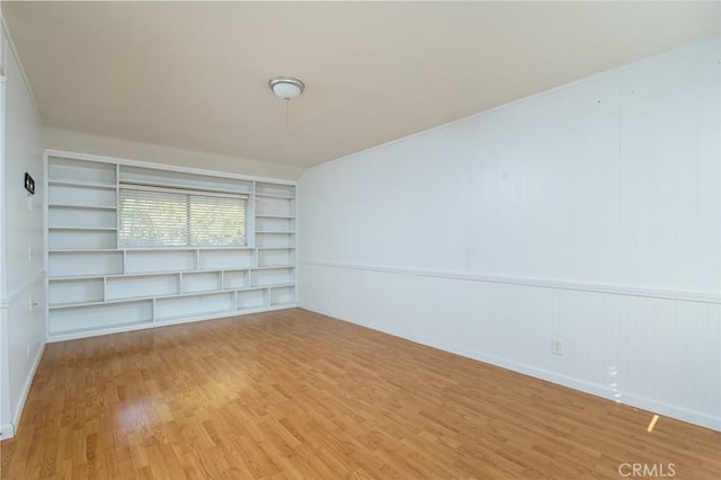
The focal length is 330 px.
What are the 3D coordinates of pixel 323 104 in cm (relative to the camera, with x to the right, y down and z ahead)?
(-35, -131, 321)

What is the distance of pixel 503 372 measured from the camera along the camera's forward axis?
10.2ft

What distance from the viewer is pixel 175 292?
201 inches

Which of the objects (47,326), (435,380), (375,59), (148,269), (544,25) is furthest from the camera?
(148,269)

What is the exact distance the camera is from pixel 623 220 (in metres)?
2.54

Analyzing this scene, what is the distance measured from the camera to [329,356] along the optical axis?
3578 millimetres

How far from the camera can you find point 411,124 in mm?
3762

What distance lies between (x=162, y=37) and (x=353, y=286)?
148 inches

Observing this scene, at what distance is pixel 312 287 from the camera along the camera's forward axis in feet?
19.5

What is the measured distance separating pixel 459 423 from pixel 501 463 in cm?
42

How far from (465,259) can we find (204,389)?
2.77 metres

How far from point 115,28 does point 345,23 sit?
143 centimetres

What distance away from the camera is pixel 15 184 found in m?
2.38

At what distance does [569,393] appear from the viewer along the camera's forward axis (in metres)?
2.66

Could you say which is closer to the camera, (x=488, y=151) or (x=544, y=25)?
(x=544, y=25)

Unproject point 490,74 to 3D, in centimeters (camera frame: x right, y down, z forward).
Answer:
(103, -131, 263)

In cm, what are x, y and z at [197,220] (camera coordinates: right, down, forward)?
(-261, -32, 534)

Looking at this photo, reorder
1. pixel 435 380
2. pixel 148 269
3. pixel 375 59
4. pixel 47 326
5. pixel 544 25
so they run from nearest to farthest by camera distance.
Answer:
1. pixel 544 25
2. pixel 375 59
3. pixel 435 380
4. pixel 47 326
5. pixel 148 269

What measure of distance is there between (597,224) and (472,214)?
112 cm

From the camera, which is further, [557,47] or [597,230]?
[597,230]

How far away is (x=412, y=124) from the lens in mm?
3760

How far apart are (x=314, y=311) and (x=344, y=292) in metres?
0.92

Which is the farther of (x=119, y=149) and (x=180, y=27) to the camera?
(x=119, y=149)
